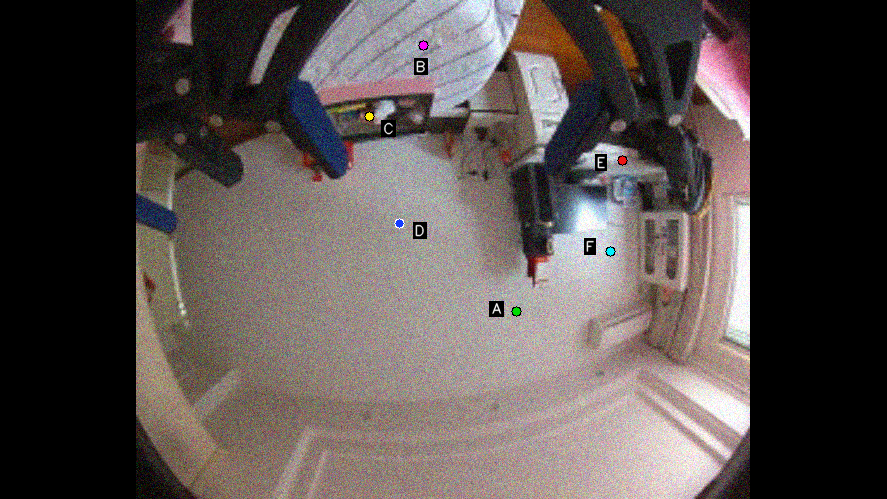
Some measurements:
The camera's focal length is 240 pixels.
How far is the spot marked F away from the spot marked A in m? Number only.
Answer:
1.06
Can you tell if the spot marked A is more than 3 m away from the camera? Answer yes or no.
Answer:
No.
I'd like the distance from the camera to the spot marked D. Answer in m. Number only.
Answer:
1.63
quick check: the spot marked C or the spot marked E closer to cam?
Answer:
spot marked C
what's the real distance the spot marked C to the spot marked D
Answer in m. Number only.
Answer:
1.10
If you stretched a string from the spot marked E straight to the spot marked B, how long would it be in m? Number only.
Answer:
1.45
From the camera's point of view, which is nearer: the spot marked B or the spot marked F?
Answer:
spot marked B
